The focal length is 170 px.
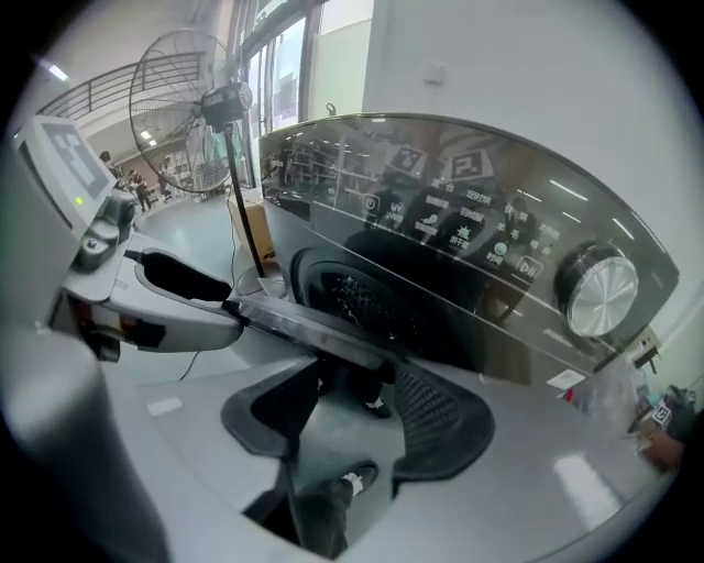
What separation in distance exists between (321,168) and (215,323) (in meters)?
0.173

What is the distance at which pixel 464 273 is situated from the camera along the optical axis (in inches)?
4.60

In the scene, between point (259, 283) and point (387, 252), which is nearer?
point (387, 252)

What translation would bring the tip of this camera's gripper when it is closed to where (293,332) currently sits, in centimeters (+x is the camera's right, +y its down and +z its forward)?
(-4.3, -0.8, 1.9)

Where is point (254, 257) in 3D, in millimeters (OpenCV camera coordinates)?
(-602, -116, 901)

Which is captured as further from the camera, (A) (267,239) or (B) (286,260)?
(A) (267,239)

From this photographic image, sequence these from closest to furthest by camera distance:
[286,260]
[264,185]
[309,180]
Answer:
[309,180], [264,185], [286,260]

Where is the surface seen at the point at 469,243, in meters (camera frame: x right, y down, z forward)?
(0.081, -0.024, 0.104)

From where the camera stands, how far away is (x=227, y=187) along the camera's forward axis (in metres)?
2.564

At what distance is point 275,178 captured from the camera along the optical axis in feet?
0.768

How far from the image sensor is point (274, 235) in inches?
13.87

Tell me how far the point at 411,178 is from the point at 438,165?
0.84 inches

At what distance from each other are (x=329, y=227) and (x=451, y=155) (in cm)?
14.7

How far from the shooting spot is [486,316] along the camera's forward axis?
0.120 metres

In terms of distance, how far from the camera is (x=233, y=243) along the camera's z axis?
56.04 inches

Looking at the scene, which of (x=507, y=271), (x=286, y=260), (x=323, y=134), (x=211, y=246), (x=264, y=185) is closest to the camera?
(x=507, y=271)

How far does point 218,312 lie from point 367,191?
0.157m

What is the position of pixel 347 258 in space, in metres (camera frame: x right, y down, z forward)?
(-0.010, -0.023, 0.205)

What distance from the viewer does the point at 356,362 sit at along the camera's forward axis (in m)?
0.116

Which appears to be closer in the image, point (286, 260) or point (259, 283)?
point (286, 260)

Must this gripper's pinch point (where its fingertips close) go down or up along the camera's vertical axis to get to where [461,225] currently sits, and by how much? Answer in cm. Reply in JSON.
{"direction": "up", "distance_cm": 8.9}

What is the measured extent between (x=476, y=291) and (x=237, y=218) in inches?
56.12

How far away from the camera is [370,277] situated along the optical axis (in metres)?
0.194

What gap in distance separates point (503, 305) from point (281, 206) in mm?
326

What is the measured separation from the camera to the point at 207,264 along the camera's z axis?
1.194m

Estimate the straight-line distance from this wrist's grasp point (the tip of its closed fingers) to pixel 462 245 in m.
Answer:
0.114

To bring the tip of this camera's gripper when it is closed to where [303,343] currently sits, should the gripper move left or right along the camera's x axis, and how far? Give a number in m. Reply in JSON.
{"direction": "left", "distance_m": 0.034}
